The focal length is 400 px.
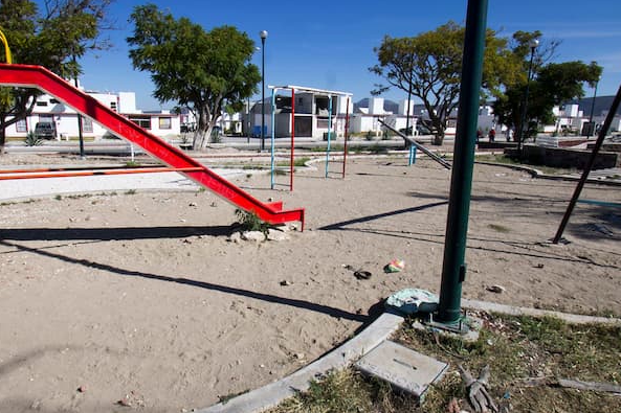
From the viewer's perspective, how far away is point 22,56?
1262 cm

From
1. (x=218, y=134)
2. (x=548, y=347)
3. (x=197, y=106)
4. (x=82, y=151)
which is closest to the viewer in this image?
(x=548, y=347)

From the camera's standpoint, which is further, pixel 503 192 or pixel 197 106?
pixel 197 106

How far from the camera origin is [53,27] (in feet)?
43.0

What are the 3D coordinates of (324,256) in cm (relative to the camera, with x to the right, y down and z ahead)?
(15, 62, 507)

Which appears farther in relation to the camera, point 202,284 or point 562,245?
point 562,245

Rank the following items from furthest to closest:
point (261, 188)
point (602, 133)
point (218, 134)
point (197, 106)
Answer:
point (218, 134) → point (197, 106) → point (261, 188) → point (602, 133)

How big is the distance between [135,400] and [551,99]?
4592 centimetres

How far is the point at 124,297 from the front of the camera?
12.4ft

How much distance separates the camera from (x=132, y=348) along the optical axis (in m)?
2.97

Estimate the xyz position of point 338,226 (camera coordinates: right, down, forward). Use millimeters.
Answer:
(428, 309, 6489)

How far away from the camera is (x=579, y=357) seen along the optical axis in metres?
2.96

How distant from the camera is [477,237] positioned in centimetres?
605

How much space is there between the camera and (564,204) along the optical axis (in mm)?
8810

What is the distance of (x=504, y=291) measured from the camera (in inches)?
163

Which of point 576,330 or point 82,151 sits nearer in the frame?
point 576,330

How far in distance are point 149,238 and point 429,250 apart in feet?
12.6

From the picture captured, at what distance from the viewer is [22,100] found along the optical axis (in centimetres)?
1452

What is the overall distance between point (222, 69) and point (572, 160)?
15701mm

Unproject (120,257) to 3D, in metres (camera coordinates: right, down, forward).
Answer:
(-2.35, 0.63, 4.83)

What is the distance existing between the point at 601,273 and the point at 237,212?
4.43 meters

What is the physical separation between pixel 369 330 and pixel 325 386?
0.71 meters

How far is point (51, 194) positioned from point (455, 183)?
810 centimetres
